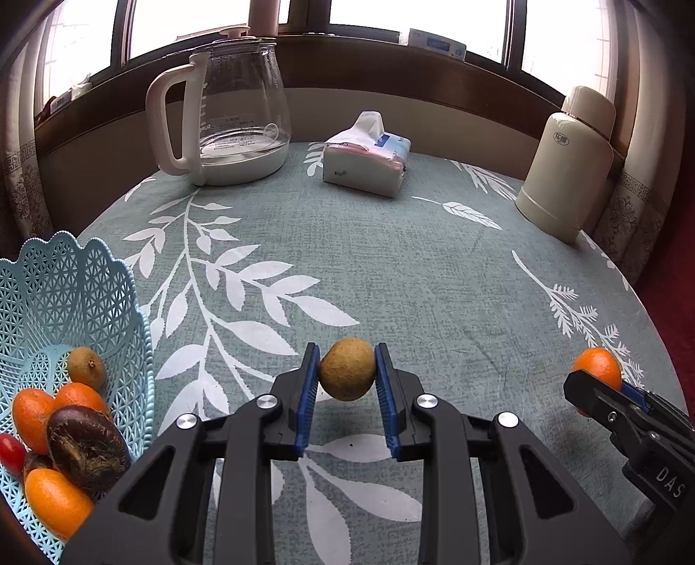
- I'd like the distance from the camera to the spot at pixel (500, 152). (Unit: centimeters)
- Around 49.7 cm
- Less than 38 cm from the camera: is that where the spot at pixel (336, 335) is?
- Yes
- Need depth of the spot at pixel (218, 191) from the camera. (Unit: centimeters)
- Around 27.7 cm
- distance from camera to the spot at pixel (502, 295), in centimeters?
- Around 19.8 cm
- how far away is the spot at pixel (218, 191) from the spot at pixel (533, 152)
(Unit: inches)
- Around 27.5 in
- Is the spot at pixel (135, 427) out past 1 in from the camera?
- Yes
